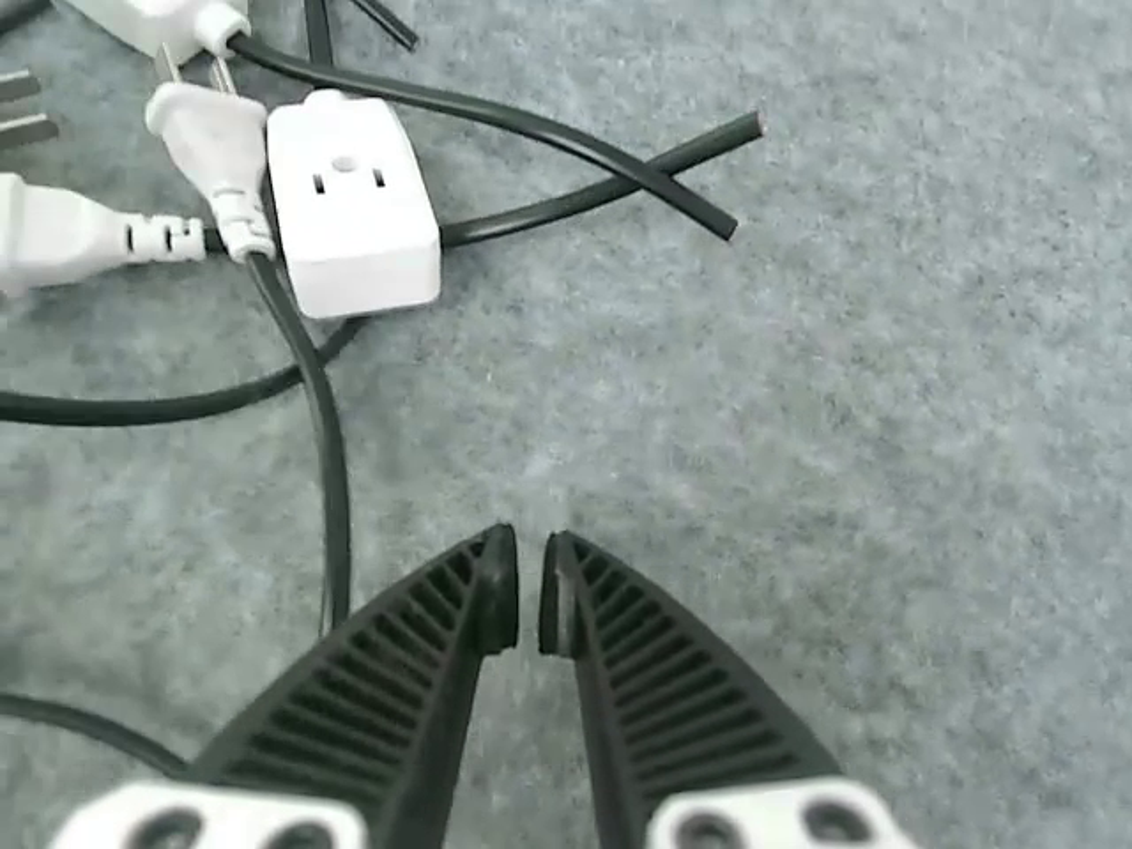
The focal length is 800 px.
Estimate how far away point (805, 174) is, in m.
0.22
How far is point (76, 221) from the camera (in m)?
0.16
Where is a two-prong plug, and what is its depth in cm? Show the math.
Location: (209, 128)
Edge pixels: (184, 175), (265, 123)
Apparent size = √((265 - 184)² + (175 - 123)²) = 96 px
True size ≈ 2.1 cm
Depth = focal length × true size / apparent size = 800 × 2.1 / 96 = 17.5 cm
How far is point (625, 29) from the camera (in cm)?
22.5
